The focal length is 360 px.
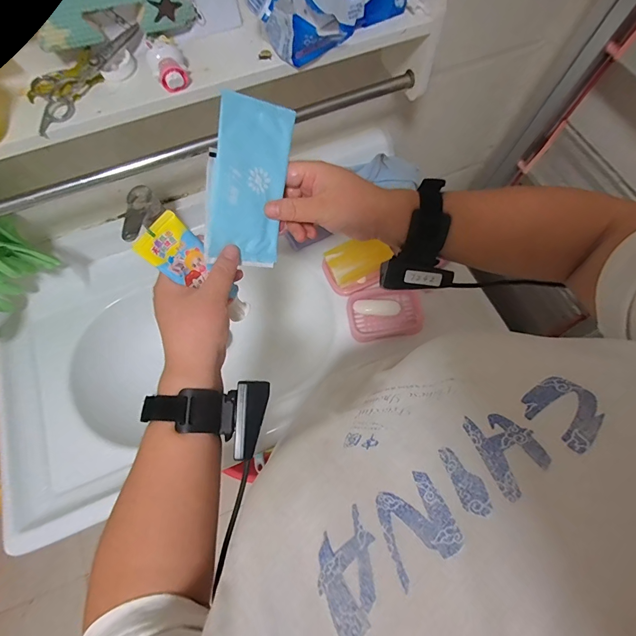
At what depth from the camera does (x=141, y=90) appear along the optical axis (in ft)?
1.322

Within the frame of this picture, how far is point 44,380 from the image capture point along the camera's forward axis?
60.3cm

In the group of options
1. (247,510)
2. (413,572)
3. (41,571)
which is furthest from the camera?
(41,571)

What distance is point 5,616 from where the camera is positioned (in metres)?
1.065

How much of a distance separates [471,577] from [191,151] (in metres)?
0.527

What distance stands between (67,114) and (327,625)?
500 mm

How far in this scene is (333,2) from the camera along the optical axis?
40.0 cm

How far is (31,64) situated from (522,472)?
59.4cm

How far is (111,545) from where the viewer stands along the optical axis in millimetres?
247

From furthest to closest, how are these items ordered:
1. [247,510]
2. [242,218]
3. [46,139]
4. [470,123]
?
1. [470,123]
2. [46,139]
3. [242,218]
4. [247,510]

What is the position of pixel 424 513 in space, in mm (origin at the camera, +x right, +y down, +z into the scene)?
(52, 96, 177)

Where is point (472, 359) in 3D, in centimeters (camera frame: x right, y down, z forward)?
(10.6, 2.8, 24.9)

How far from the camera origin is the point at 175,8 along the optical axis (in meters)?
0.395

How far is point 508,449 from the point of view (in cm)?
18.8

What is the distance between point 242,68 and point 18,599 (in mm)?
1536

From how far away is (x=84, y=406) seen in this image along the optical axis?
1.953 ft

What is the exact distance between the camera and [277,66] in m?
0.420

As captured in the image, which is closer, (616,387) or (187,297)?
(616,387)

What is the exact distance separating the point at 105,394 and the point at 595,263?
68.7cm

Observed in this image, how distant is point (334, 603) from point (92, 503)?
55.7cm

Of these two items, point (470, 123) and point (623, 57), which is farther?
point (470, 123)

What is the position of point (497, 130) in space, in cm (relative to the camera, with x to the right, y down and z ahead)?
(43.4, -45.4, 87.9)

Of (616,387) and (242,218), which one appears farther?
(242,218)
